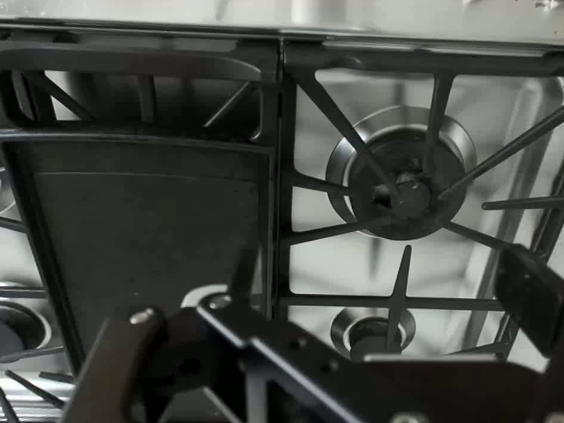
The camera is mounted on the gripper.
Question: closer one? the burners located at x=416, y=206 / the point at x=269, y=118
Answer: point at x=269, y=118

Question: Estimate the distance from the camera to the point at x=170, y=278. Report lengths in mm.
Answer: 424

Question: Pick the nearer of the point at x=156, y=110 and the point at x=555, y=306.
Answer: point at x=555, y=306

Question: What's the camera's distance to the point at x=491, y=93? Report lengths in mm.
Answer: 395

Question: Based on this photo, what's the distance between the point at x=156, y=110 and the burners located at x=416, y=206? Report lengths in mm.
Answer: 252

